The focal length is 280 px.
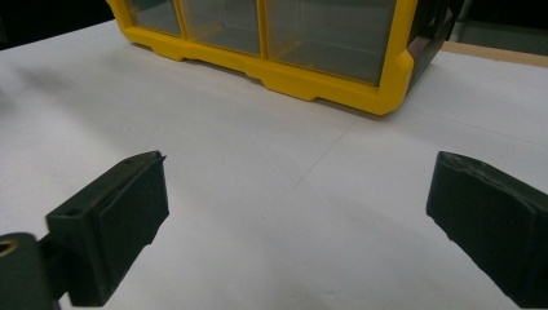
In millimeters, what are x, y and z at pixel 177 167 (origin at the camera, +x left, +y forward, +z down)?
(70, 205, 9)

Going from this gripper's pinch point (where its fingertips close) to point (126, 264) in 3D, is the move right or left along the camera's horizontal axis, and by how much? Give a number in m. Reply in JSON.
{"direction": "left", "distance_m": 0.046}

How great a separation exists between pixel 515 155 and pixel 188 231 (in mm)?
225

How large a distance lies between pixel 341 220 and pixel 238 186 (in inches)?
2.73

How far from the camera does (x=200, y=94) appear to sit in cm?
28.5

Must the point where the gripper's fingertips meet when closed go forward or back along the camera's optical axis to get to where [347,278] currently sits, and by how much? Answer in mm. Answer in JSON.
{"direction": "forward", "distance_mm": 24}

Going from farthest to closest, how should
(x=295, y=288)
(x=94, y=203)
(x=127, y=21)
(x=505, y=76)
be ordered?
(x=127, y=21), (x=505, y=76), (x=295, y=288), (x=94, y=203)

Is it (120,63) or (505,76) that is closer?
(505,76)

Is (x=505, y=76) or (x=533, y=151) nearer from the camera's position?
(x=533, y=151)

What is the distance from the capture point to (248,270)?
14.2cm

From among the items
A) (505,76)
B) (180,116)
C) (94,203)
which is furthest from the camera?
(505,76)

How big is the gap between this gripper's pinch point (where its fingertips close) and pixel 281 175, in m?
0.081

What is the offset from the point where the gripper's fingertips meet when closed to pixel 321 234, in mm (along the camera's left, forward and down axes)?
(-18, 44, 38)

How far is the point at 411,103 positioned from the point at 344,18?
99 mm

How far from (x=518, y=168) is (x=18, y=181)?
34.7cm

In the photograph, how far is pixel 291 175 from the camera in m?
0.193

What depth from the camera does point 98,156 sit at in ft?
0.716

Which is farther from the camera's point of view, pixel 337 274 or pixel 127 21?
pixel 127 21

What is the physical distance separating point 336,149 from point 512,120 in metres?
0.147

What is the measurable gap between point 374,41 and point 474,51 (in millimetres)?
267

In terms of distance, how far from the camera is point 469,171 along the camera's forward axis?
77mm

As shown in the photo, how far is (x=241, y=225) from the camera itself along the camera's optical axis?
164 millimetres

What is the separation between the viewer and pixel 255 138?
8.90 inches

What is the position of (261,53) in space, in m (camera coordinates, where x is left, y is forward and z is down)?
(0.011, 0.273, -0.099)

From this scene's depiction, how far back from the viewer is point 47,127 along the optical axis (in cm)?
25.5

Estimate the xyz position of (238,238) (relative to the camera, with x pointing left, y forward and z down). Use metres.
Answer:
(0.020, 0.157, 0.047)

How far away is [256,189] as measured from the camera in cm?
18.5
